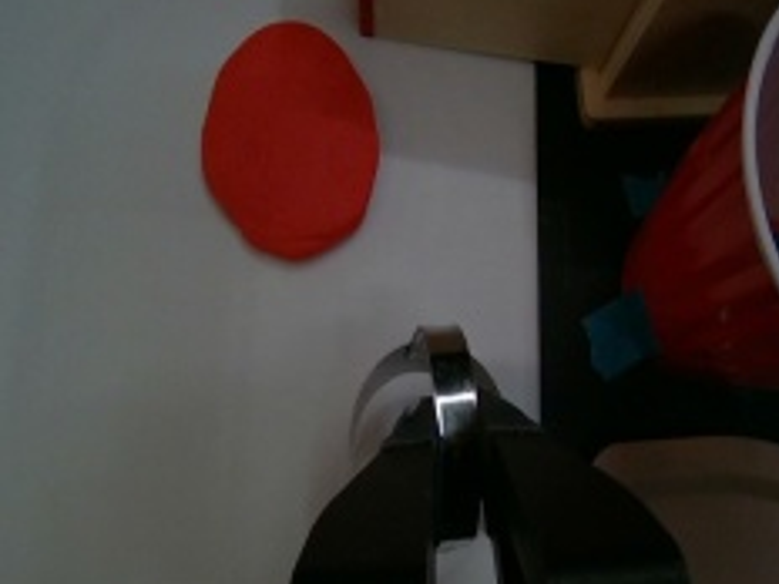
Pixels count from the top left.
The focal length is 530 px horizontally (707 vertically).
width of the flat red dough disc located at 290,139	7.6 centimetres.
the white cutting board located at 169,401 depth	21.9 centimetres.
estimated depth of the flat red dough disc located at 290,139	22.8 centimetres.
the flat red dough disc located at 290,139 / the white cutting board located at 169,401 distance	9.8 centimetres.
